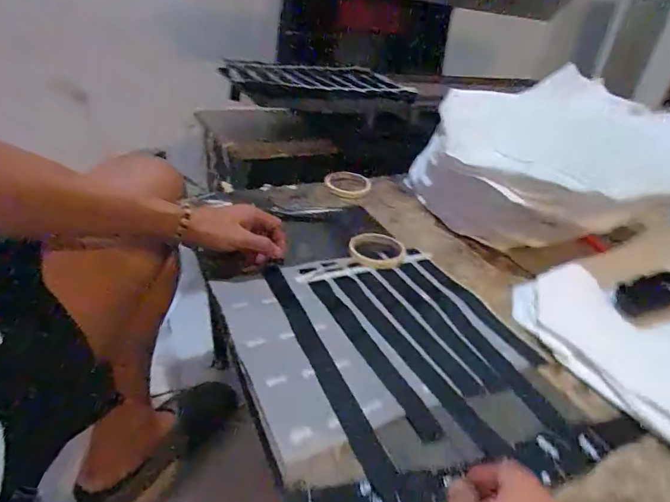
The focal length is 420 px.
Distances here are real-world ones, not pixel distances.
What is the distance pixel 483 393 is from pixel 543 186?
1.040 ft

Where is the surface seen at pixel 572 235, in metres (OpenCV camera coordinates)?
(0.379, -0.024, 0.637)

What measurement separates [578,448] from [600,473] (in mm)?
27

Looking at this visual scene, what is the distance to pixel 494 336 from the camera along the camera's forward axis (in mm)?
514

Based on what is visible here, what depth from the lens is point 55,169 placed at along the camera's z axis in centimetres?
45.2

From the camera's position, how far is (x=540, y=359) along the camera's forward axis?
48.1 cm

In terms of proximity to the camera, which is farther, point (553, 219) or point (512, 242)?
point (512, 242)

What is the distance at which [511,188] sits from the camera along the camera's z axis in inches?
23.68

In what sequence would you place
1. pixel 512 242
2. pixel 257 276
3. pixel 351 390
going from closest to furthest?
1. pixel 351 390
2. pixel 257 276
3. pixel 512 242

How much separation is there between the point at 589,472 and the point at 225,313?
0.397 meters

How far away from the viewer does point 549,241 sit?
2.170ft

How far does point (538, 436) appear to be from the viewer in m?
0.389

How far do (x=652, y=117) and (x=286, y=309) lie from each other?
81.7 cm

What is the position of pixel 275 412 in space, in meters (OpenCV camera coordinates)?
(-0.052, 0.145, 0.387)

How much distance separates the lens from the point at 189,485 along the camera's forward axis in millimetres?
721

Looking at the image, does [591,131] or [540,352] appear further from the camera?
[591,131]

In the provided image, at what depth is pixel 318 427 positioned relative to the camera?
379mm

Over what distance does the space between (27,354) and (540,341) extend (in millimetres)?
582

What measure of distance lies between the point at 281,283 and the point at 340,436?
9.27 inches

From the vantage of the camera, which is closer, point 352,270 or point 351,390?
point 351,390

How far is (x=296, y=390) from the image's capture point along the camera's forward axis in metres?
0.413

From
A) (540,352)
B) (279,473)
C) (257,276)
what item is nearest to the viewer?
(279,473)

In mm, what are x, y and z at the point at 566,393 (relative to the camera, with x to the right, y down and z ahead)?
(255, 157, 440)
